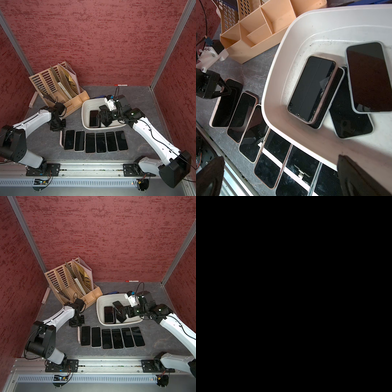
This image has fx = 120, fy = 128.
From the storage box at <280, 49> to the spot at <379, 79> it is 0.228m.
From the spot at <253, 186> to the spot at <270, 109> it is 0.221m.
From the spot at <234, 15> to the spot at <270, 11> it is 0.221m.
